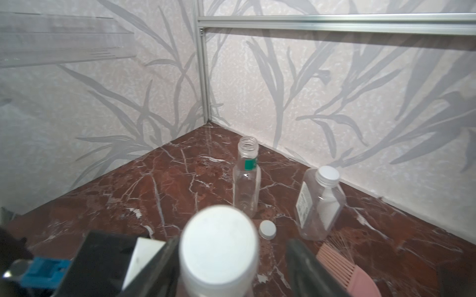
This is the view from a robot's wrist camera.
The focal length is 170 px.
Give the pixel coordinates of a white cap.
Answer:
[219, 247]
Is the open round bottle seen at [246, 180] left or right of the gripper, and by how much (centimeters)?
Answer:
right 2.7
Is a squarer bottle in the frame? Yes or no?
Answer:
yes
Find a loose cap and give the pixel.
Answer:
[267, 229]
